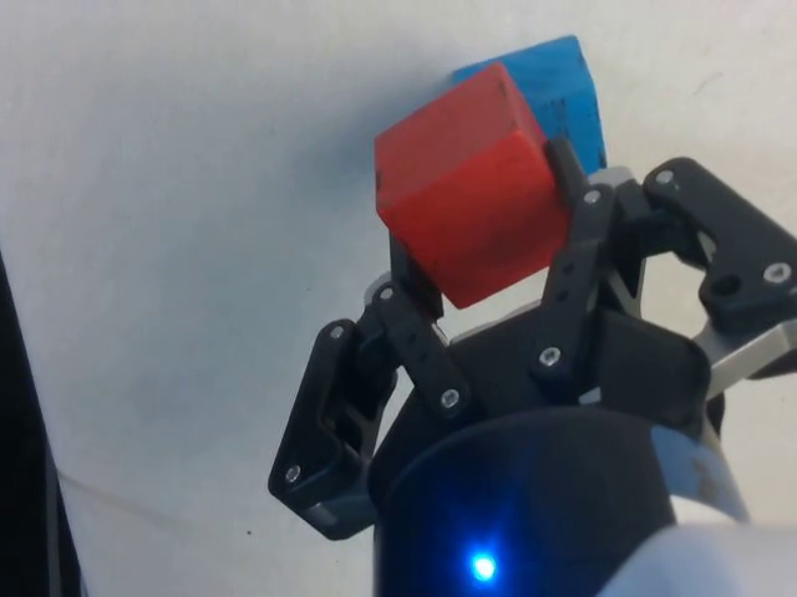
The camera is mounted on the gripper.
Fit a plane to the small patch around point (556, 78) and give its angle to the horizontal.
90°
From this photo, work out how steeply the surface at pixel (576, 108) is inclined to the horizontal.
5°
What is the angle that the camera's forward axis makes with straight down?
38°
